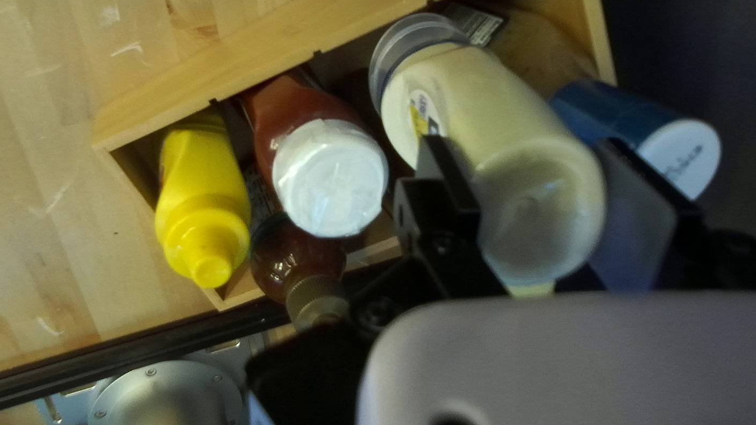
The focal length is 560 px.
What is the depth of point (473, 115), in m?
0.158
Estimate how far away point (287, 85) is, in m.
0.287
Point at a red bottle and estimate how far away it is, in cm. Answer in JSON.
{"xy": [298, 116], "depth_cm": 26.8}
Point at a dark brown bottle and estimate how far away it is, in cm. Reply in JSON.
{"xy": [294, 257], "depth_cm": 30.5}
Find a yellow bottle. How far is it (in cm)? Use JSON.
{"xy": [202, 208], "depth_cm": 26.1}
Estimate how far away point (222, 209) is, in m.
0.262
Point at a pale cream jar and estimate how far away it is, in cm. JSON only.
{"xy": [497, 143], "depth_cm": 14.5}
